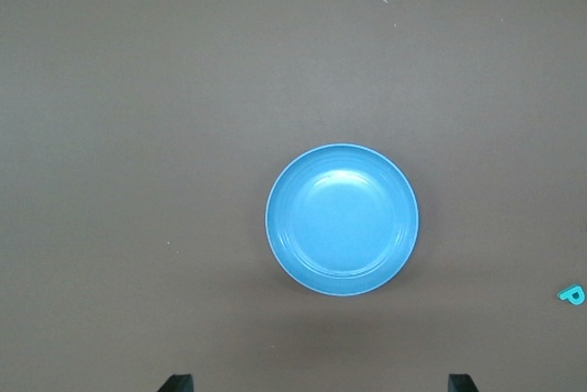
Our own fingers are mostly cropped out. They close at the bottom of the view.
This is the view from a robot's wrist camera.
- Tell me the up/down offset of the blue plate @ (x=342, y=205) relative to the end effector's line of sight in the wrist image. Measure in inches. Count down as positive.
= -1.8
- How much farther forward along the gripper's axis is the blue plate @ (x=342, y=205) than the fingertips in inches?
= 16.4
